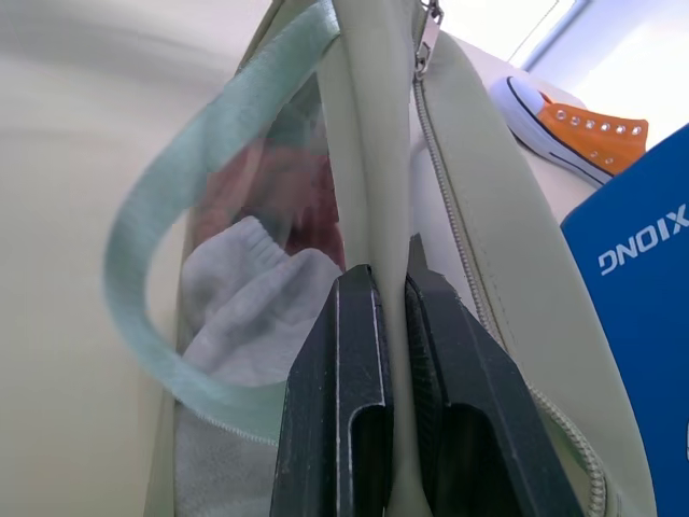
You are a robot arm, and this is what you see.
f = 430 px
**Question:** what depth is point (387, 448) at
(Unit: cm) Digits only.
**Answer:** 5.9

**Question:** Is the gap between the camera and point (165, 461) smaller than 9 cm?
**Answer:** no

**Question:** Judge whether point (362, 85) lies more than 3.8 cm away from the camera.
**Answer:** yes

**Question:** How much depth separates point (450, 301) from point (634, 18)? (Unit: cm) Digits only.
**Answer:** 86.6

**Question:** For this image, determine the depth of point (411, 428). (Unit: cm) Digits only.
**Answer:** 6.8

